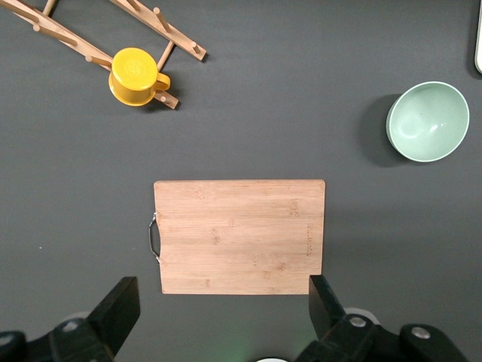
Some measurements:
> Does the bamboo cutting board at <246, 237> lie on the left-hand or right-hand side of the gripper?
Right.
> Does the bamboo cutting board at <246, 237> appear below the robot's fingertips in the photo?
No.
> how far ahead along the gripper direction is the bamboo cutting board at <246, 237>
16.3 in.
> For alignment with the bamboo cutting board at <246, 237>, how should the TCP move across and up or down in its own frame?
Right by 0.6 in / down by 3.1 in.
